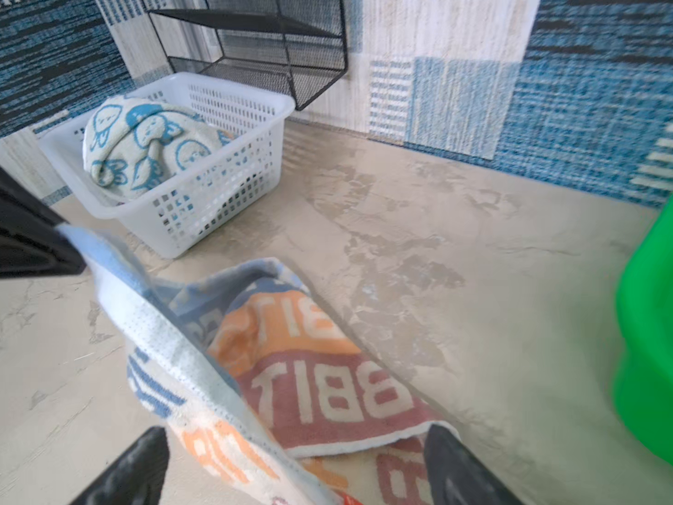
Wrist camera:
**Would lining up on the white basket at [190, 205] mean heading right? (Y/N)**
N.

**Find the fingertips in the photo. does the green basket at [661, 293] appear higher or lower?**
The green basket at [661, 293] is higher in the photo.

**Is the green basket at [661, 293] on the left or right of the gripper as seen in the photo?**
I'd say right.

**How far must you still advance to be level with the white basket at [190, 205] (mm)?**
292 mm from the fingertips.

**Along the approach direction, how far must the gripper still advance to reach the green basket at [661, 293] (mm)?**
Still 78 mm.

